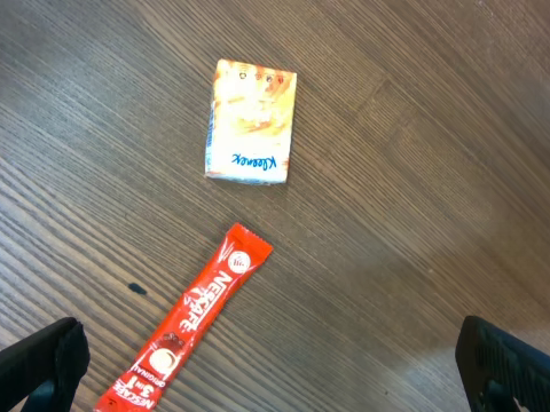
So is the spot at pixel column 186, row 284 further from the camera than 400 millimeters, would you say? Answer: No.
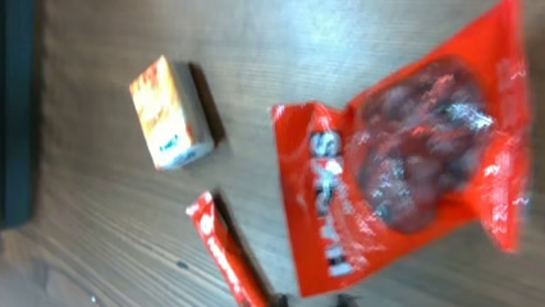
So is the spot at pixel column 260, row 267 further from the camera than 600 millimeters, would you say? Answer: No.
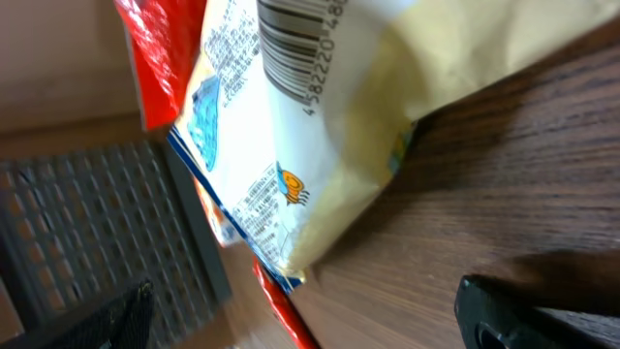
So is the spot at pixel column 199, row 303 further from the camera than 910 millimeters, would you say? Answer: No.
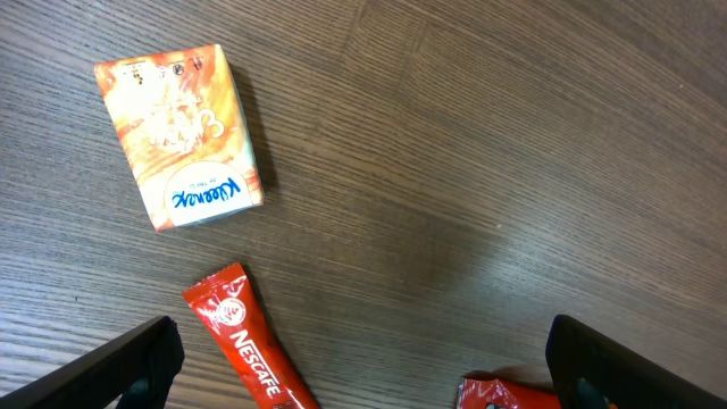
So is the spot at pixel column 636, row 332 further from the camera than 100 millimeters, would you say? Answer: Yes.
